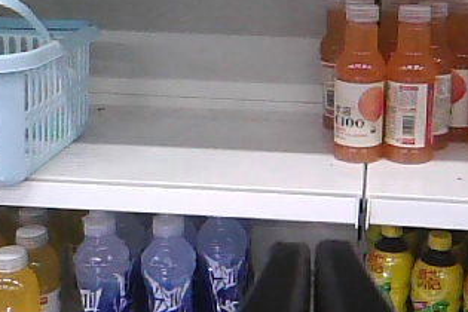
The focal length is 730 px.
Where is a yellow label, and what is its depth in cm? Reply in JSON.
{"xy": [437, 284], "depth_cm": 92.8}
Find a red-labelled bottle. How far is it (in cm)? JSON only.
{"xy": [361, 69], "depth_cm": 89.6}
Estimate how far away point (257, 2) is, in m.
1.125
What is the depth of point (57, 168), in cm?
88.4
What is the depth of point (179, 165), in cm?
90.8
